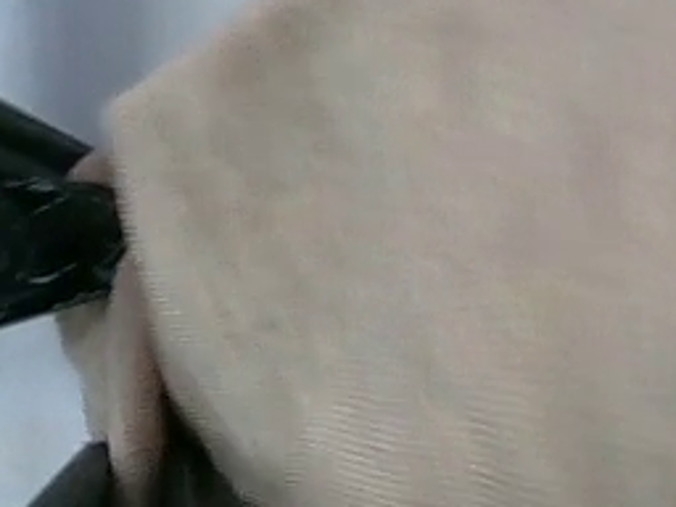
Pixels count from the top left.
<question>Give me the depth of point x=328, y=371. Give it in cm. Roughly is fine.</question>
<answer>10</answer>
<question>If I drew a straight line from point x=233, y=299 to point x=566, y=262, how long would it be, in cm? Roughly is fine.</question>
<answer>4</answer>
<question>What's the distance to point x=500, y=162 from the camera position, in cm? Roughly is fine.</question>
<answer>9</answer>
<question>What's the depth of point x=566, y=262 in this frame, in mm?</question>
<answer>83</answer>
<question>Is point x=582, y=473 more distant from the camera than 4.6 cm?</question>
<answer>yes</answer>
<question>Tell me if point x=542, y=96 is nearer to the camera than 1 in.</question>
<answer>no</answer>
